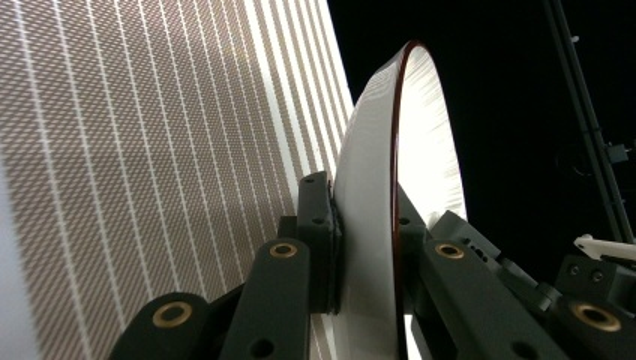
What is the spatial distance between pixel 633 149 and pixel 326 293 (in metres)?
1.153

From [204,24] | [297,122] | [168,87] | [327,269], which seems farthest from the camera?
[297,122]

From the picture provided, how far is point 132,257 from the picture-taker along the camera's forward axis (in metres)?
0.134

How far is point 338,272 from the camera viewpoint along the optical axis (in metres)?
0.087

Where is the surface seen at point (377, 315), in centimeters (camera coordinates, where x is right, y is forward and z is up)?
(1.4, 7.5, -3.1)

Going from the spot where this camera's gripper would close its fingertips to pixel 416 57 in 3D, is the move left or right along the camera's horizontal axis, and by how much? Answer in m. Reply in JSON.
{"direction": "right", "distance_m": 0.033}

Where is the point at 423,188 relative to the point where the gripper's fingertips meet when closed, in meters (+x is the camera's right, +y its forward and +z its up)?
(0.054, 0.082, 0.003)

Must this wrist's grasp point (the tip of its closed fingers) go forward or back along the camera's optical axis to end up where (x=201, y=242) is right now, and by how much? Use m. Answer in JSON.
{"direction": "forward", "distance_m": 0.050}

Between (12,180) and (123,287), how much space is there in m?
0.053

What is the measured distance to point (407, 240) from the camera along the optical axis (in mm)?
80

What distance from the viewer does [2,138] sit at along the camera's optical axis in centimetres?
10.8

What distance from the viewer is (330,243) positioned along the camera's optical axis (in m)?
0.082

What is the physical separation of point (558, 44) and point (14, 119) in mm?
1168

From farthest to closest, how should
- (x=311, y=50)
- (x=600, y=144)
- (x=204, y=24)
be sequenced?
1. (x=600, y=144)
2. (x=311, y=50)
3. (x=204, y=24)

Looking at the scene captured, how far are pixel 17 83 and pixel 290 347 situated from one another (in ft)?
0.446

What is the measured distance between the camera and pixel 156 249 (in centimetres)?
14.3

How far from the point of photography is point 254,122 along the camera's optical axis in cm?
22.0

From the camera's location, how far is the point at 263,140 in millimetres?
223

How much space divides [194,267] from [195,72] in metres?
0.108

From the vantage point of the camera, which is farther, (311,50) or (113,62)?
(311,50)

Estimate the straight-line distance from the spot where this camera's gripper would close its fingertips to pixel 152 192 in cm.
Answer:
9.2

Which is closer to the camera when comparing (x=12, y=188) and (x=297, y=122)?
(x=12, y=188)

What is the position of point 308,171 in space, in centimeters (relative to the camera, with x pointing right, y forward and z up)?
(-0.8, 26.2, 0.7)

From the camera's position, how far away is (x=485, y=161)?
3.345 ft

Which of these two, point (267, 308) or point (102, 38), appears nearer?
point (267, 308)

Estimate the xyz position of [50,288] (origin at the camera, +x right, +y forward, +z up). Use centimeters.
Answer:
(-9.1, 10.9, -3.7)

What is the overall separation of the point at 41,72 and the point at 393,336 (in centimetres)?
15.1
